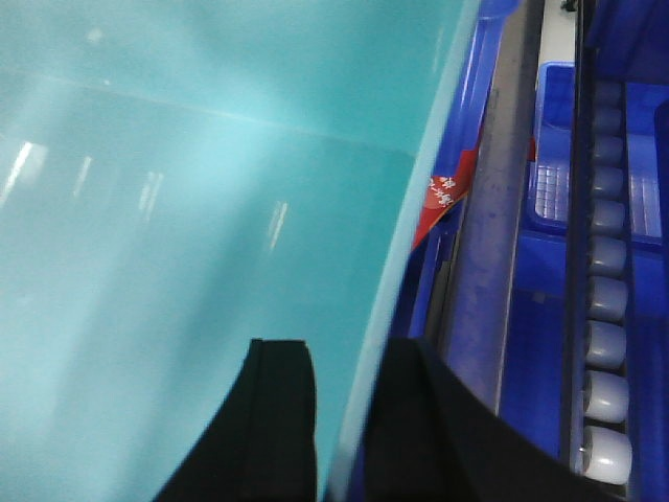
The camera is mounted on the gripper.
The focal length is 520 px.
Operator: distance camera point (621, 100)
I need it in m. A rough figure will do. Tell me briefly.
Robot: 0.46 m, roughly.
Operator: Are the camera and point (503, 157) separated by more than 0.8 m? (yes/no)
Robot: no
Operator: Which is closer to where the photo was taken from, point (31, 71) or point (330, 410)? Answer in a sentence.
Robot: The closer one is point (330, 410).
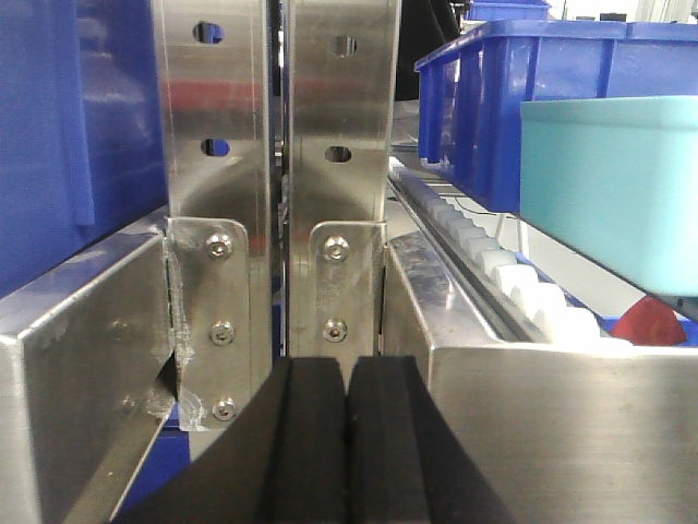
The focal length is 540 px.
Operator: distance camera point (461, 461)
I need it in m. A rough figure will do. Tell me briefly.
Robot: 0.08 m, roughly.
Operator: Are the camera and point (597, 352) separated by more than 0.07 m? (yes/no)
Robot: yes
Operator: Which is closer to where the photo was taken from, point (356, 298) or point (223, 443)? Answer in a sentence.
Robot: The closer one is point (223, 443).
